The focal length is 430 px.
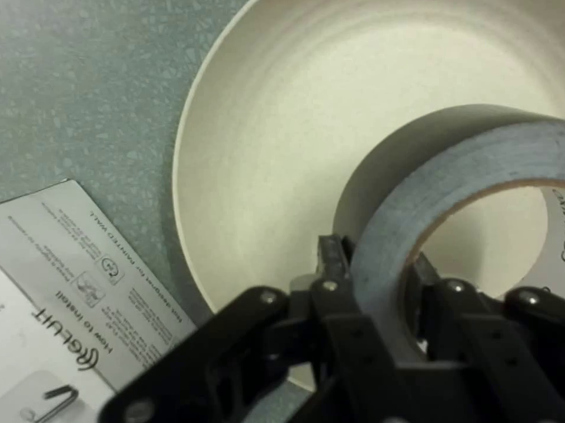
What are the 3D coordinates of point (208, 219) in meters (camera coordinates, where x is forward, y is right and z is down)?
(0.239, -0.041, 0.004)

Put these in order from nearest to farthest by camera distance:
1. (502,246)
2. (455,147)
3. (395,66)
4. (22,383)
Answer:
(455,147) → (22,383) → (395,66) → (502,246)

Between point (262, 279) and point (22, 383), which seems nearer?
point (22, 383)

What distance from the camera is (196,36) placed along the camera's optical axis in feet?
0.773

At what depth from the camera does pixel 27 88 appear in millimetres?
247

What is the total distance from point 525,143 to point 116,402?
4.74 inches

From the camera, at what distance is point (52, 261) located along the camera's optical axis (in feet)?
0.667

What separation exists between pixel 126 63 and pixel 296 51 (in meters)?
0.095

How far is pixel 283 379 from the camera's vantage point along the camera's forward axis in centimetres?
12.4

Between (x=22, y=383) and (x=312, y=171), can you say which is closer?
(x=22, y=383)

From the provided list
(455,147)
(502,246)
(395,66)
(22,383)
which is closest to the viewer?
(455,147)

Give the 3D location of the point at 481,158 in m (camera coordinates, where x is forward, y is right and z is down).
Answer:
(0.122, 0.056, -0.015)

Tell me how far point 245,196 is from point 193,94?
0.213 ft

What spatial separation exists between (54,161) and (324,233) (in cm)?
16.6

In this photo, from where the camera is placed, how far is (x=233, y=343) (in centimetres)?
10.1

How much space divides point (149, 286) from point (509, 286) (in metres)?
0.217

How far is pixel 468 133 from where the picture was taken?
4.93 inches

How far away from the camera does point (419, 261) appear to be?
143mm

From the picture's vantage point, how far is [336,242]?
15.9 cm

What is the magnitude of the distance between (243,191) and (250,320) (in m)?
0.146

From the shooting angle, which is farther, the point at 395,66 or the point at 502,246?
the point at 502,246

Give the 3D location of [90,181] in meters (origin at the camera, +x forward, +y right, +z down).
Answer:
(0.260, -0.115, -0.018)

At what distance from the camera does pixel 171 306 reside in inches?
10.51
